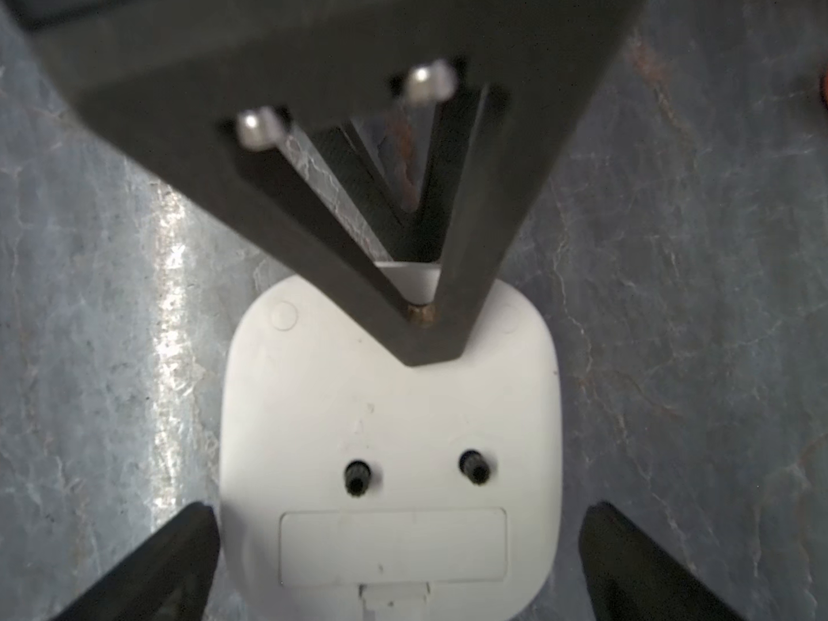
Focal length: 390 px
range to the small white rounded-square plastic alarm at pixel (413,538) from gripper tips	0.5 centimeters.
